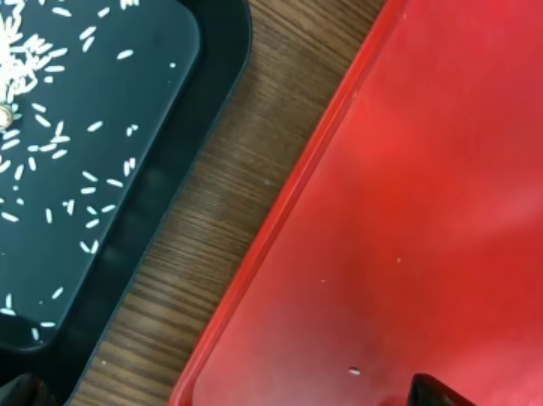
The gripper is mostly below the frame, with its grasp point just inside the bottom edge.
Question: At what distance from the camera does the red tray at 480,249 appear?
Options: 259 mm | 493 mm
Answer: 259 mm

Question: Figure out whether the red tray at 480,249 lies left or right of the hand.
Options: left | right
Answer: right

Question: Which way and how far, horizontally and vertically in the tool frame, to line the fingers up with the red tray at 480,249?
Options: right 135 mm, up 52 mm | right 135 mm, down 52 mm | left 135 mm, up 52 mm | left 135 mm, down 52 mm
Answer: right 135 mm, down 52 mm

